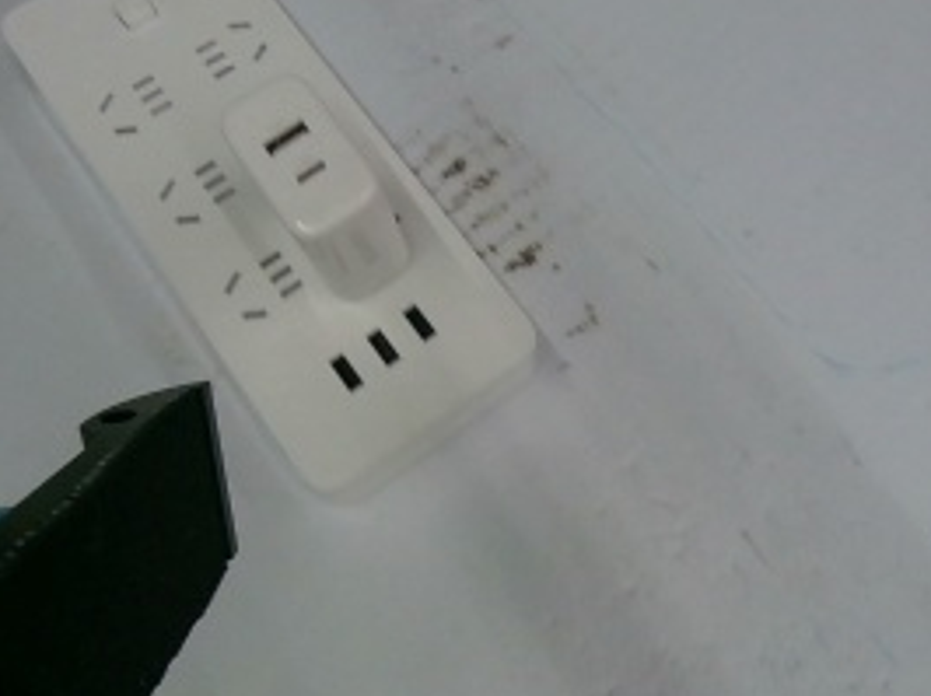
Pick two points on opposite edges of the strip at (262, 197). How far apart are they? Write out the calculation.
Physical size ≈ 8.7 cm
Edge pixels: (160, 272), (370, 120)
Size in the image = √((370 - 160)² + (272 - 120)²) = 259 px
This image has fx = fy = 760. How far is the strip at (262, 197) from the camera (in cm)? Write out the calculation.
Depth = focal length × physical size / size in the image = 760 × 8.7 / 259 = 25.5 cm
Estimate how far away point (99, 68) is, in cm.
26.5
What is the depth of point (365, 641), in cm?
24.3
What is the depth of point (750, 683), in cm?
24.2
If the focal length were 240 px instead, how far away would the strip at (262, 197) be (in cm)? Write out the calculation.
Depth = focal length × physical size / size in the image = 240 × 8.7 / 259 = 8.1 cm
